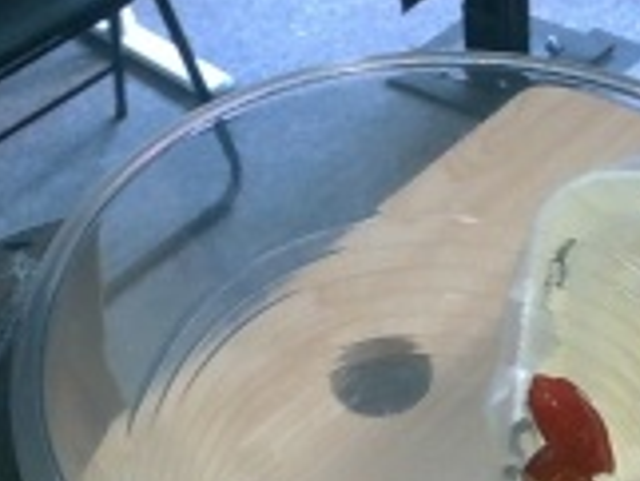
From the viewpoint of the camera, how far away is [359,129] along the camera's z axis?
0.13 metres

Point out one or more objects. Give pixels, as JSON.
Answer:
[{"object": "clear plastic cup", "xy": [463, 411]}]

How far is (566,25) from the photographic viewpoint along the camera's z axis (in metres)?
1.70

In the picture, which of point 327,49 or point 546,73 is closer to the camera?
point 546,73

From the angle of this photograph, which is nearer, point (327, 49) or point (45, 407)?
point (45, 407)

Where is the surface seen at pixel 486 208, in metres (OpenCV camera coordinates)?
(0.026, -0.005, 0.135)

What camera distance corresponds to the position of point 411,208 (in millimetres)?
137

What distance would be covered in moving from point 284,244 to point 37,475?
6.9 centimetres

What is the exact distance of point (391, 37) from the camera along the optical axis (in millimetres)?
1758

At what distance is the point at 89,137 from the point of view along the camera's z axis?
1.68 meters

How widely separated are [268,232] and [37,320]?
0.177 ft

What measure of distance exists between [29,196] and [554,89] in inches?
61.75

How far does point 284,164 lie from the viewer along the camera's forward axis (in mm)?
125

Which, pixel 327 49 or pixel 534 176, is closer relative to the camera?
pixel 534 176

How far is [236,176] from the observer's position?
121mm

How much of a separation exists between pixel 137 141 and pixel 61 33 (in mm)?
471

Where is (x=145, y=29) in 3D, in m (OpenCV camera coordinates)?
(-0.380, -0.456, 1.868)

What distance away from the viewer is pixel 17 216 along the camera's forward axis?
154.3 centimetres
